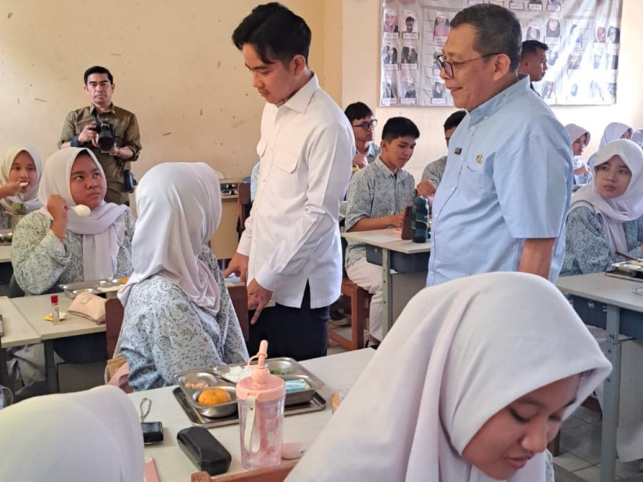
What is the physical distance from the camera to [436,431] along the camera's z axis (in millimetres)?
908

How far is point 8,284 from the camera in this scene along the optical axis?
366 centimetres

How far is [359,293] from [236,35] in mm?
2176

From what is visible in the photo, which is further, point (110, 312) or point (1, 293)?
point (1, 293)

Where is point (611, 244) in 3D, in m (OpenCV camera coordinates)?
(1.43, 0.02, 3.39)

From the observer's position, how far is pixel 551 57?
7.01 m

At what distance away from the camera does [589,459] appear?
2861 mm

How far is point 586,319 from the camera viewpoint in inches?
106

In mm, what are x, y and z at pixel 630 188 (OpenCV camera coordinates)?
(1541, -262, 3420)

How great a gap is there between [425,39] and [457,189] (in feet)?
15.1

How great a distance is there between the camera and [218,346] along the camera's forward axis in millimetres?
1982

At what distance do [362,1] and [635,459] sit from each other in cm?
448

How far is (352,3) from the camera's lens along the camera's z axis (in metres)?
5.94

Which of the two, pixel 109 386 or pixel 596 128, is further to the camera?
pixel 596 128

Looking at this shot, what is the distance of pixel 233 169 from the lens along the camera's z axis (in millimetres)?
6164

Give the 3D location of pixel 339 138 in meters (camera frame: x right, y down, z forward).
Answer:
(0.06, -0.34, 2.26)

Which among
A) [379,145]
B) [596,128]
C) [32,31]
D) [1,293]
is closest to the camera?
[1,293]

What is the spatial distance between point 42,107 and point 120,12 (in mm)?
984

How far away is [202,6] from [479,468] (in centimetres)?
554

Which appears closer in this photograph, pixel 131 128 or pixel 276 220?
pixel 276 220

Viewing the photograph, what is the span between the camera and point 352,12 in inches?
235

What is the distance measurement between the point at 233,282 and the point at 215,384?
1117 mm

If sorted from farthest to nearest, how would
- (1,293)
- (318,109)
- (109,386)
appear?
(1,293) > (318,109) > (109,386)
